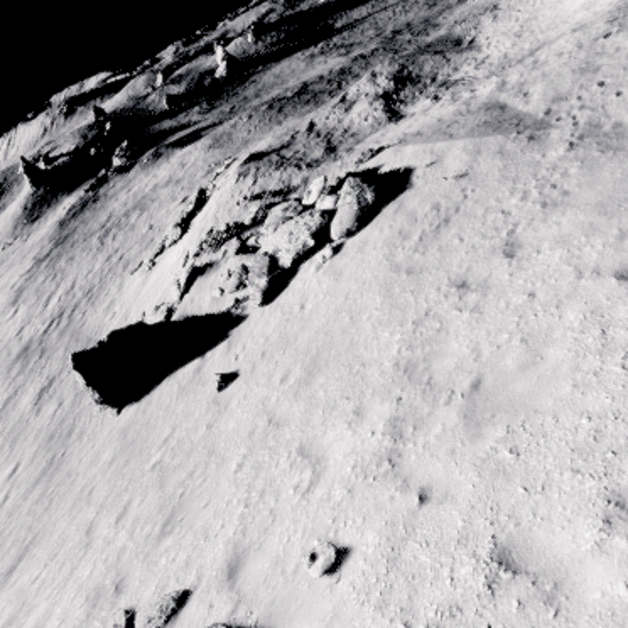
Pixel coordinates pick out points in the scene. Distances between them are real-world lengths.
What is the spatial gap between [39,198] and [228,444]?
210 feet

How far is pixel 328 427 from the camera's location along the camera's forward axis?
9267 millimetres

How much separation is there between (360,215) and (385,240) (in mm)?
1509

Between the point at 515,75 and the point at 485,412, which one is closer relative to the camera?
the point at 485,412

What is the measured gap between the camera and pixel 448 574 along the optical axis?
5.76m

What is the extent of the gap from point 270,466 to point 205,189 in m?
20.4

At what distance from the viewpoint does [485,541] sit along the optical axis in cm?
587

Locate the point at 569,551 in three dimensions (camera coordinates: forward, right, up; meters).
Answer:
(5.27, 2.30, -2.20)

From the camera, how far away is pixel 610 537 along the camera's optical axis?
5.18 meters

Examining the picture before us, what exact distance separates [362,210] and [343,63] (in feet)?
140

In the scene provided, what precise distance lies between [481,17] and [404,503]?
2730 cm

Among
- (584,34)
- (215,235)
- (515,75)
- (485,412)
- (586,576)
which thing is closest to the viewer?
(586,576)

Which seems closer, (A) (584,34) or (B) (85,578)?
(B) (85,578)

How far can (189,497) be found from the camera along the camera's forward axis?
10.2 m

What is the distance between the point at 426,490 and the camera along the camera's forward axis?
6.87m

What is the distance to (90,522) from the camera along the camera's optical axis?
1176 centimetres

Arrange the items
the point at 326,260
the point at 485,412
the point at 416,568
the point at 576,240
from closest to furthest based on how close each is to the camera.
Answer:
the point at 416,568 < the point at 485,412 < the point at 576,240 < the point at 326,260

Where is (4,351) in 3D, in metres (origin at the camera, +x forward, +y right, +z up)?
(31.77, -19.81, -2.40)

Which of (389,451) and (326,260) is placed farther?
(326,260)

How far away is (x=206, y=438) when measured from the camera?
11.7m

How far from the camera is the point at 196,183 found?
3824cm

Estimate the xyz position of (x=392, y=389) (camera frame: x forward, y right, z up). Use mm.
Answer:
(9005, 1204, -1241)

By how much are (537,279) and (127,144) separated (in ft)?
201
